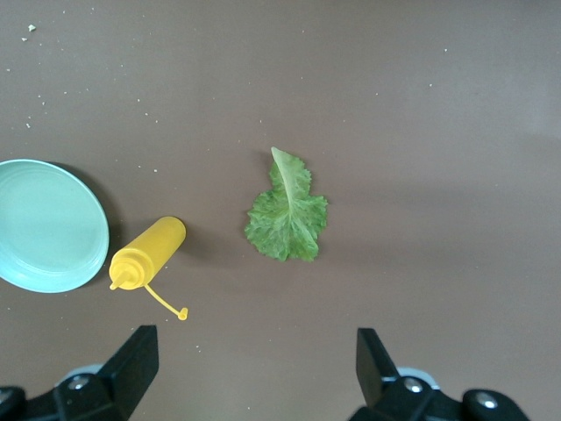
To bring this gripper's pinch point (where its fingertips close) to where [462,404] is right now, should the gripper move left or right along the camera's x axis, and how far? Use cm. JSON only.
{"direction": "right", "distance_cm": 6.4}

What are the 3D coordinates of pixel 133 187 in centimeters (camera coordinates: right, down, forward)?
(-21.4, -3.6, 48.5)

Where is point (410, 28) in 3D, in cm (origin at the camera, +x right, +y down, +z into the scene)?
(16.5, -23.7, 43.4)

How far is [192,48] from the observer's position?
43.6 cm

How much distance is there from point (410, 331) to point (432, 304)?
5.9 cm

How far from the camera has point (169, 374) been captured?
577mm

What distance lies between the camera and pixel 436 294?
0.537 m

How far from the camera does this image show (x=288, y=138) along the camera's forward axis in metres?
0.468

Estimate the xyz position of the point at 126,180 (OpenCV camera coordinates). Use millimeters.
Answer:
(-223, -46, 482)

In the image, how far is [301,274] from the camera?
0.524 metres

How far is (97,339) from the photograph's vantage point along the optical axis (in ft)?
1.820

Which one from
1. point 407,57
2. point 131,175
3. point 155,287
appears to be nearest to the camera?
point 407,57

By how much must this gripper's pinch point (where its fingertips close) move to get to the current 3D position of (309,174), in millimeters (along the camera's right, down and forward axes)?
(48, -111, 308)

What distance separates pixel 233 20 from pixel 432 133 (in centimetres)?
30.5

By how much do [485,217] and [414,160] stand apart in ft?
0.475

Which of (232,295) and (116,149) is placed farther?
(232,295)

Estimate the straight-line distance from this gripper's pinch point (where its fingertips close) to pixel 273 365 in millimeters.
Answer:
453

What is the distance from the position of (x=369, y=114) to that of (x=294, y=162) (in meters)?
0.122

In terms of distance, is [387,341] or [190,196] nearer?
[190,196]

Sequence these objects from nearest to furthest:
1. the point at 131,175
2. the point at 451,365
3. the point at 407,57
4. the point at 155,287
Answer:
1. the point at 407,57
2. the point at 131,175
3. the point at 155,287
4. the point at 451,365

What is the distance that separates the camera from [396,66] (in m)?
0.445

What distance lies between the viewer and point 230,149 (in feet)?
1.548

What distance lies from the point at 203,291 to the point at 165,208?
0.472 ft

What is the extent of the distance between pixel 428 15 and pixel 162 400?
724 mm

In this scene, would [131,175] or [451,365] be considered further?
[451,365]

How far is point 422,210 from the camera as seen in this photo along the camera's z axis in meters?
0.498

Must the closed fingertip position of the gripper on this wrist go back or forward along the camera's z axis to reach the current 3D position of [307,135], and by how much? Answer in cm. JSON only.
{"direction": "forward", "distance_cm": 30.4}
